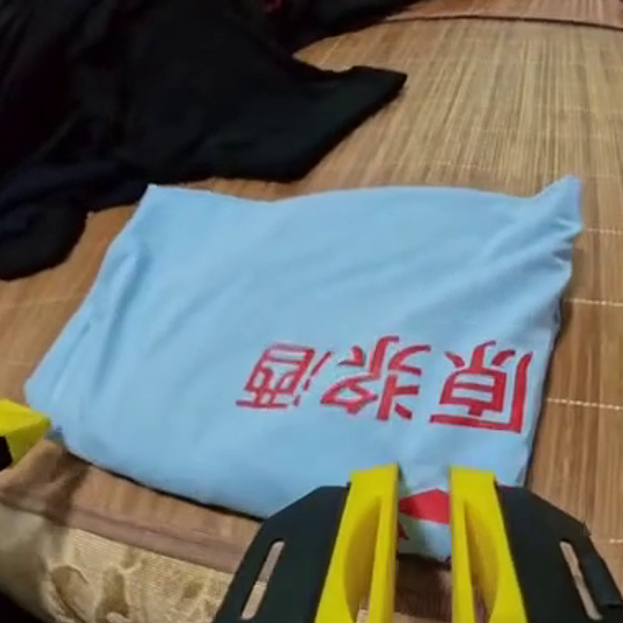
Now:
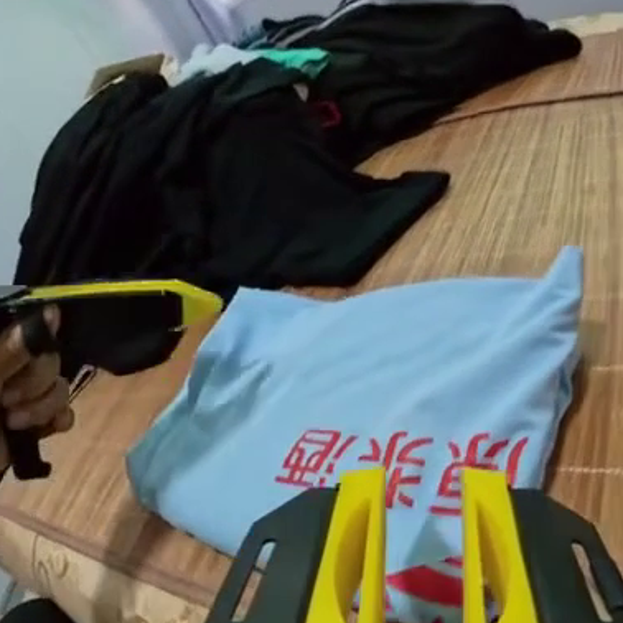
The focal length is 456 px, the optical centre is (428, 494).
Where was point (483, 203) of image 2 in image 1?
[445, 111]
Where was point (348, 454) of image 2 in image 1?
[327, 367]
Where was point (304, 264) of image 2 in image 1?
[234, 154]
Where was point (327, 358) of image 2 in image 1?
[281, 262]
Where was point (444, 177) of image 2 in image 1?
[399, 77]
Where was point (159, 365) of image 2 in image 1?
[57, 266]
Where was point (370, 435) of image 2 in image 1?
[351, 344]
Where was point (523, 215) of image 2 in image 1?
[491, 129]
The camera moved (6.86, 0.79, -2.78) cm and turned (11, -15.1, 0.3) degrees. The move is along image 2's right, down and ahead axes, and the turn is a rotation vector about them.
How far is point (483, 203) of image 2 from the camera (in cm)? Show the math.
Same point in image 1: (445, 111)
Lens distortion: too large to triangulate
Depth by eye ≈ 51.1 cm
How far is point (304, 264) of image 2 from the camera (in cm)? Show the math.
Same point in image 1: (234, 154)
Lens distortion: too large to triangulate
Depth by eye ≈ 55.7 cm
